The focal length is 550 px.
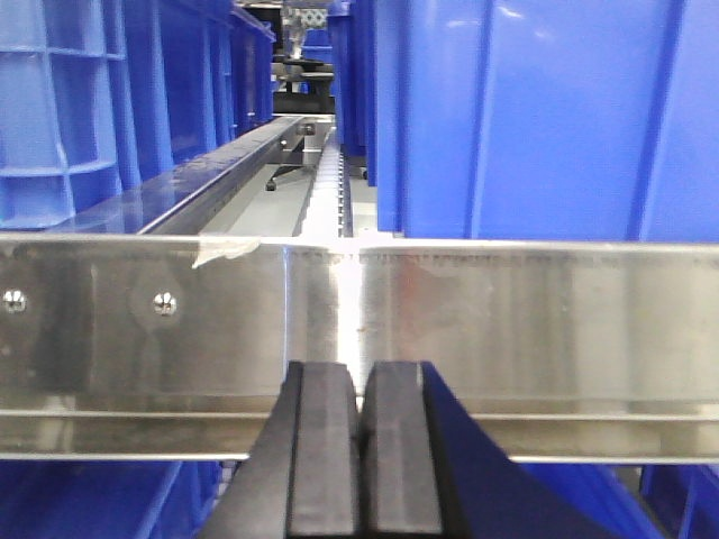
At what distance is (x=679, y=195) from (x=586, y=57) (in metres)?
0.07

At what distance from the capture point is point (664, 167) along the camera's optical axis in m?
0.23

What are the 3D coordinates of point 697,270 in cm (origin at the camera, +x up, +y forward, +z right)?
(-0.7, 23.5, 14.2)

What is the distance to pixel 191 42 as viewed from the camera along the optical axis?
0.48m

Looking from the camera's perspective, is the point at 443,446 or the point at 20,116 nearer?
the point at 443,446

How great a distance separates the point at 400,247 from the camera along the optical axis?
0.23m

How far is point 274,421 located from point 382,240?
0.14 metres

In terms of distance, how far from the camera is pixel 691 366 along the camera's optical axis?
0.23 meters

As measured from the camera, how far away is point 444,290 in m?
0.23

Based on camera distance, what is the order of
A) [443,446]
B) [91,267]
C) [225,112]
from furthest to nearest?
[225,112], [91,267], [443,446]

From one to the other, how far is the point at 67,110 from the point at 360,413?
228 millimetres

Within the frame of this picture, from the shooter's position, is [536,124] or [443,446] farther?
[536,124]

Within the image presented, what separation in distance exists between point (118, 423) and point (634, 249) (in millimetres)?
223

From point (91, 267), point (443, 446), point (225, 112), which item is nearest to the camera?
point (443, 446)

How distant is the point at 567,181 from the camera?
225 millimetres

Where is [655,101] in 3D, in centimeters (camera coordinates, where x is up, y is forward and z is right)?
(5.9, 21.9, 11.6)

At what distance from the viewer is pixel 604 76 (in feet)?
0.71

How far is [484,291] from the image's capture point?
0.23 m

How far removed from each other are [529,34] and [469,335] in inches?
4.64

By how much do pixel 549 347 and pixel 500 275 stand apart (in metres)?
0.04

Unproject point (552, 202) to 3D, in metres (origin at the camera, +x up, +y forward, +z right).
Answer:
(0.020, 0.226, 0.078)

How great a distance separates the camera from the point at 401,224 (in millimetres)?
237
